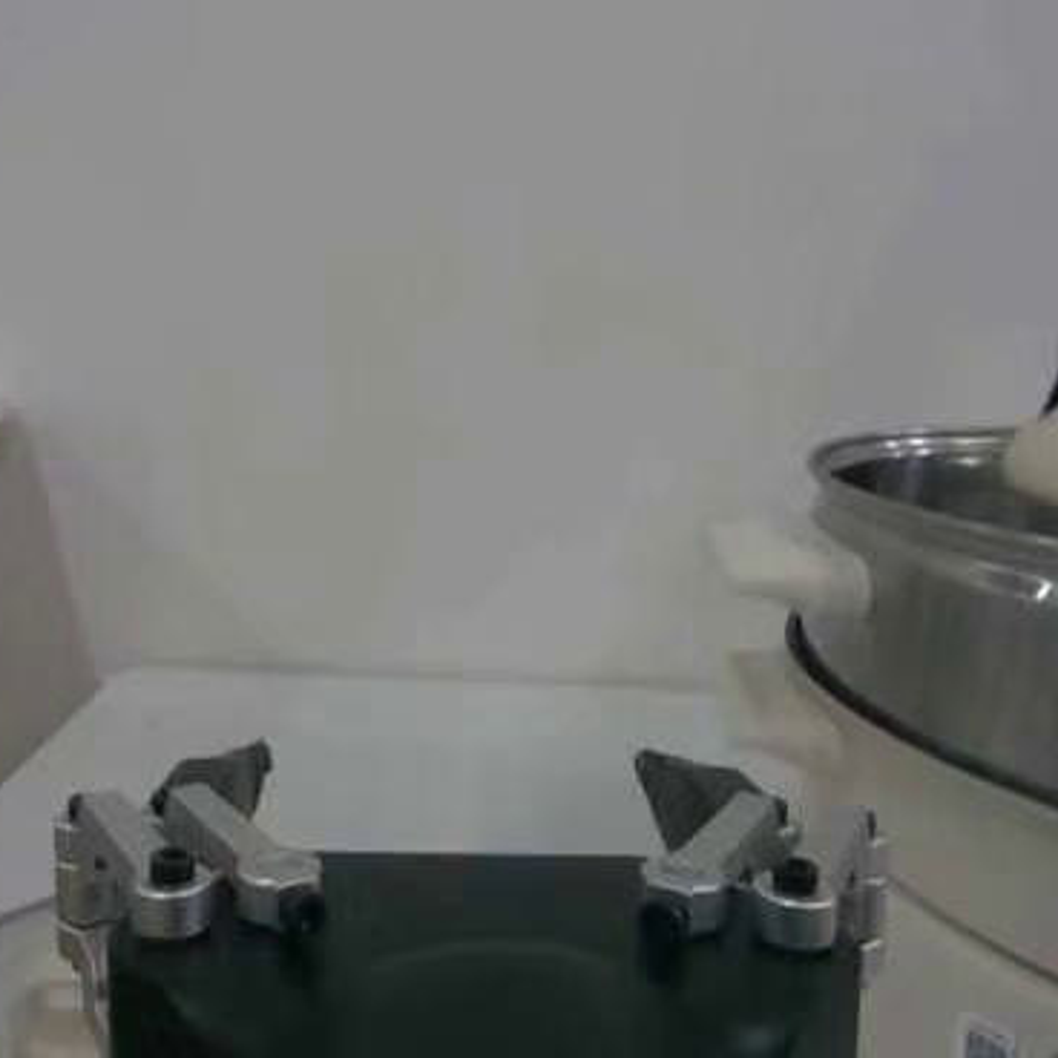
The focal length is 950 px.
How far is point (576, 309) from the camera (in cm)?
64.4
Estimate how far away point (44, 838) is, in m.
0.52
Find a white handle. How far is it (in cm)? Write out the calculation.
Pixel: (783, 570)
Opposite edges: (715, 546), (868, 595)
Size in the image = √((868 - 715)² + (595 - 546)²) = 161 px
Physical size ≈ 5.4 cm
Depth = focal length × physical size / size in the image = 950 × 5.4 / 161 = 31.9 cm
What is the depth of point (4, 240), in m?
0.68
